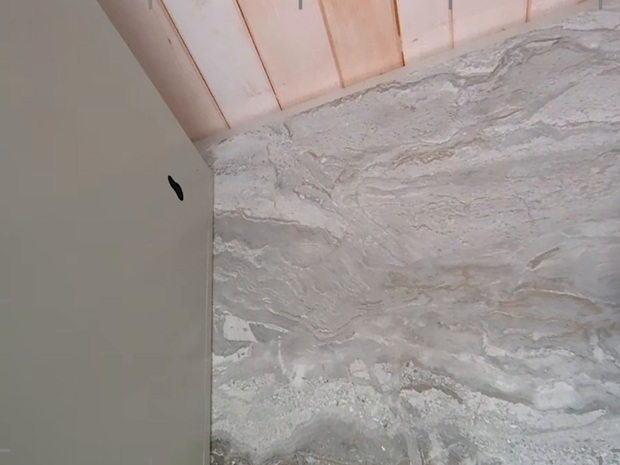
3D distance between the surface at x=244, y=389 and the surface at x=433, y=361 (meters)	0.143
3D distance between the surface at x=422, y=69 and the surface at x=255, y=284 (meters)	0.255
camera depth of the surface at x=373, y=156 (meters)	0.438
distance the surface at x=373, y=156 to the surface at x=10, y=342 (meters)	0.326
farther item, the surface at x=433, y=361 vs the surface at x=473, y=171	surface at x=473, y=171
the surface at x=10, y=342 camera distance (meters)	0.193
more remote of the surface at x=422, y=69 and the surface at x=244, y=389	surface at x=422, y=69
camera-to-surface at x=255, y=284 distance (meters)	0.402
